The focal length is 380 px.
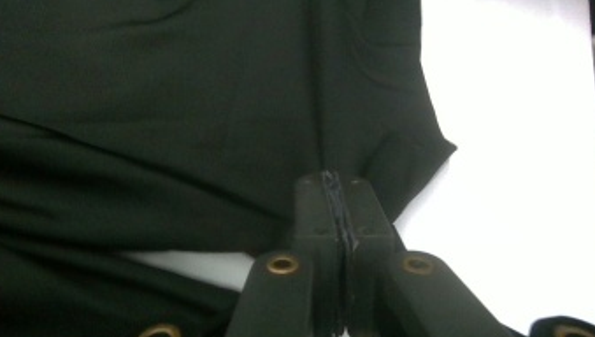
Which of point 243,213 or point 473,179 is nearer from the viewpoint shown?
point 243,213

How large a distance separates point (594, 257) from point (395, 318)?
0.132 meters

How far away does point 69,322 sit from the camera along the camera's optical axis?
0.330 ft

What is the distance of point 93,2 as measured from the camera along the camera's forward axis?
0.557 ft

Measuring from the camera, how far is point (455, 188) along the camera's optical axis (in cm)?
15.3

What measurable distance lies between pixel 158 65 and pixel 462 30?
0.506 feet

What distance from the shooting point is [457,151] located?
16.3 centimetres

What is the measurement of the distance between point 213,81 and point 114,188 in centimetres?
6.4

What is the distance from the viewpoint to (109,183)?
12.2 cm

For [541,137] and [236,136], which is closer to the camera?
[236,136]

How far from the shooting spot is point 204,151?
0.451 ft

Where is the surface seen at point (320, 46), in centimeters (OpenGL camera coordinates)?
(1.0, 5.7, -17.9)

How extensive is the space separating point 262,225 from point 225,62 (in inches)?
3.21

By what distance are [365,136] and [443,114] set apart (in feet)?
0.131

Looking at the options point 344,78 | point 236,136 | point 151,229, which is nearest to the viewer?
point 151,229

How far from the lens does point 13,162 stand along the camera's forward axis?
0.387 feet

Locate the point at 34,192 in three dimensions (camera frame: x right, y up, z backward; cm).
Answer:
(-8.2, -0.7, -11.6)

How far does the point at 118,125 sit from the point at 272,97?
2.43 inches

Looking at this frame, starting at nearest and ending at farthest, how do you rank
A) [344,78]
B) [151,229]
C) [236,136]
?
[151,229]
[236,136]
[344,78]

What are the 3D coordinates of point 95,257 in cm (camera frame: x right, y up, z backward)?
(-5.9, -2.6, -10.9)

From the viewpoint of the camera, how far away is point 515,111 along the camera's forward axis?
0.596 feet

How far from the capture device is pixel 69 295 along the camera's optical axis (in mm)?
102

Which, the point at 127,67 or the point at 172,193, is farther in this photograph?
the point at 127,67
